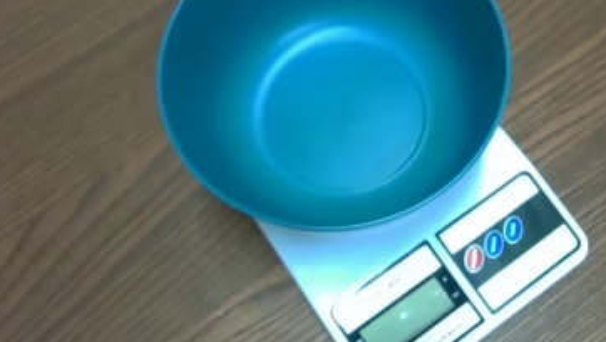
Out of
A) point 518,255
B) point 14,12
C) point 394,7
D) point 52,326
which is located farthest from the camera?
point 14,12

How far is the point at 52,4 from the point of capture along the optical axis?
1.423ft

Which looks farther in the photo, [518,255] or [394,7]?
[394,7]

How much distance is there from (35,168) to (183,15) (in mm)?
170

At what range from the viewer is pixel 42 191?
0.380 m

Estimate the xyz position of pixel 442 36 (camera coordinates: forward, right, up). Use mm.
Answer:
(302, 79, 76)

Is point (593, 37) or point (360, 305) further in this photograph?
point (593, 37)

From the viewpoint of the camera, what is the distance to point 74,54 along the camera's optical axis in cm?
41.5

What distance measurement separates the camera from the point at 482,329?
0.940 feet

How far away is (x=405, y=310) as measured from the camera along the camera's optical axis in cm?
29.5

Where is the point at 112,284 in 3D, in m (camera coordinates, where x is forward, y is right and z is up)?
(0.350, -0.112, -0.069)

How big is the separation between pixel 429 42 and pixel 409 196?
0.327ft

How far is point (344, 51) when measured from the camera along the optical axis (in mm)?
331

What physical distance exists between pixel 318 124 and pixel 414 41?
0.075 metres

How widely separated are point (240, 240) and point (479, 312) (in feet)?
0.493

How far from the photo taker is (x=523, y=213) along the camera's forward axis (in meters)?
0.300

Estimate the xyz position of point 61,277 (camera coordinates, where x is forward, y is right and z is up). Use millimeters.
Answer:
(357, -144, -65)

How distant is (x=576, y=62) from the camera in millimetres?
346

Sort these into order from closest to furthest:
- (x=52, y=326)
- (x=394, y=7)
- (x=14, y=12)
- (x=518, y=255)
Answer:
(x=518, y=255) → (x=394, y=7) → (x=52, y=326) → (x=14, y=12)

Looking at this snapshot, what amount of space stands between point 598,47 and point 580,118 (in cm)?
5.6

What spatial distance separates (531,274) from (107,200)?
266 millimetres

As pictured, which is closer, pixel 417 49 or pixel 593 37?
pixel 417 49

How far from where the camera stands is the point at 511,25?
0.364 m
